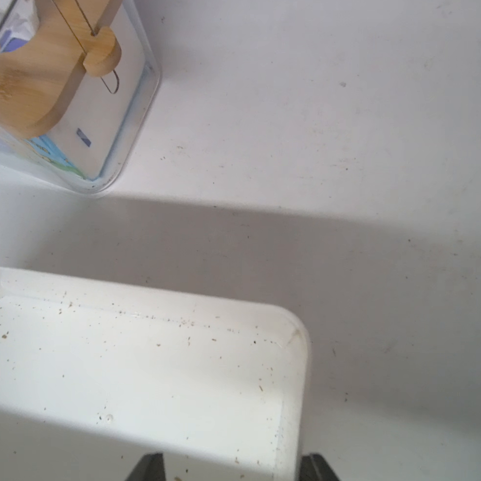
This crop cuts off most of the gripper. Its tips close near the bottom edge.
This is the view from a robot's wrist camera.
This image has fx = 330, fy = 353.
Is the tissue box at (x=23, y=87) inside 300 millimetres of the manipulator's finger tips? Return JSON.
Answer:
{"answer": true}
